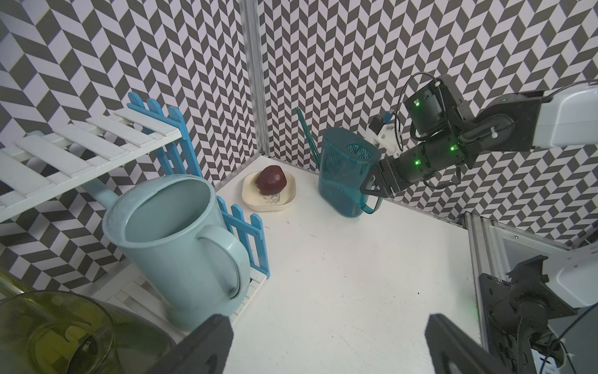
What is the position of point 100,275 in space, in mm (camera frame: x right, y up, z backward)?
(-406, -154, -408)

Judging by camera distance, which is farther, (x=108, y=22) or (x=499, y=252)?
(x=499, y=252)

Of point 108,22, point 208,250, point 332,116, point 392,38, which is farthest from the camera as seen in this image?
point 332,116

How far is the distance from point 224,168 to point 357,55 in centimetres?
47.7

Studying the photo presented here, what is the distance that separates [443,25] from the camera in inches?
16.39

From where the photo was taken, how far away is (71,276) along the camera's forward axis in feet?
1.215

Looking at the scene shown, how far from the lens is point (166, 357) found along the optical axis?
2.49 inches

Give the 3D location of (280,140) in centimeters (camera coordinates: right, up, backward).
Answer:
(-9.6, 17.5, -76.8)

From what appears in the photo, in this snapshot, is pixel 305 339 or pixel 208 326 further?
pixel 305 339

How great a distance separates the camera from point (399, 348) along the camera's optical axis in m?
0.365

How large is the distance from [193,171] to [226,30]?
1.314ft

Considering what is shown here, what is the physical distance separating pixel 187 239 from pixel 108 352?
111mm

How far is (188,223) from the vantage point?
0.916 ft

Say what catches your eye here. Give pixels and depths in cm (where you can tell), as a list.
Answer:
- cream dish (268,199): 59.0 cm
- smooth pale blue can (168,239): 21.0 cm
- rack (97,136)
- glassy olive can (64,330)
- teal can (342,175): 50.8 cm

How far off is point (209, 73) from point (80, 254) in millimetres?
435

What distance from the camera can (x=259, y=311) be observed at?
385 mm

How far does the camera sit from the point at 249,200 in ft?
1.890

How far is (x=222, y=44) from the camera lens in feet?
1.721
